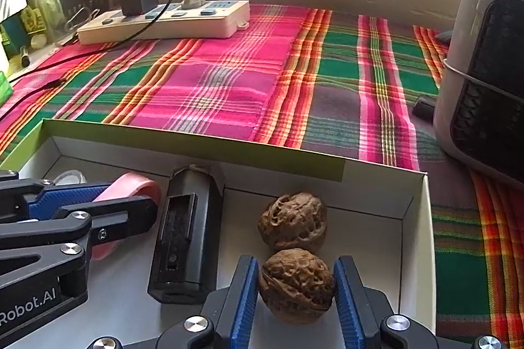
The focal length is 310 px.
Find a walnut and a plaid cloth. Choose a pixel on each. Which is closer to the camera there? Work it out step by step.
Walnut: at (296, 284), depth ≈ 10.7 cm
Plaid cloth: at (500, 261), depth ≈ 13.6 cm
Depths: 10.7 < 13.6
Answer: walnut
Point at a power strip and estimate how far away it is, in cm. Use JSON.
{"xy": [218, 19], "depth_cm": 29.4}
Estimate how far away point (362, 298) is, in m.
0.090
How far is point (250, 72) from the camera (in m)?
0.252
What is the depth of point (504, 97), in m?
0.133
